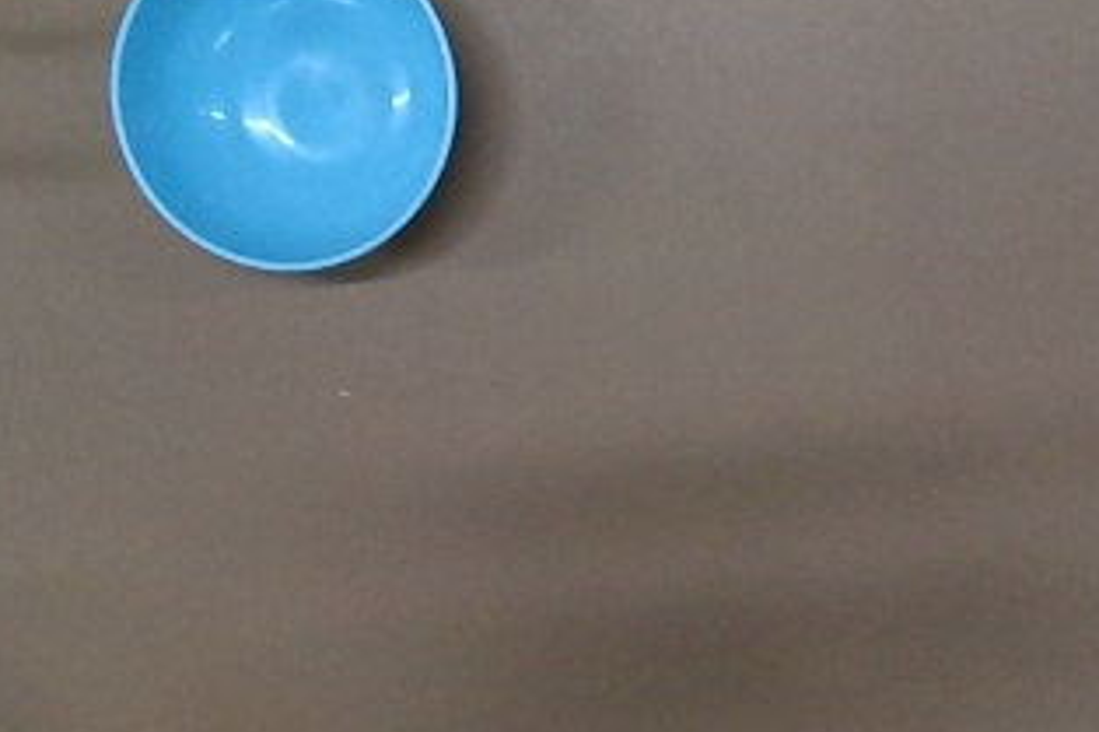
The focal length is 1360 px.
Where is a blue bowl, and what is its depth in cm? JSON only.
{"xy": [288, 92], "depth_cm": 55.4}
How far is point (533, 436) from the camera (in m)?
0.58
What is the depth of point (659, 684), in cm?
59.1
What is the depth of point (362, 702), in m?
0.60
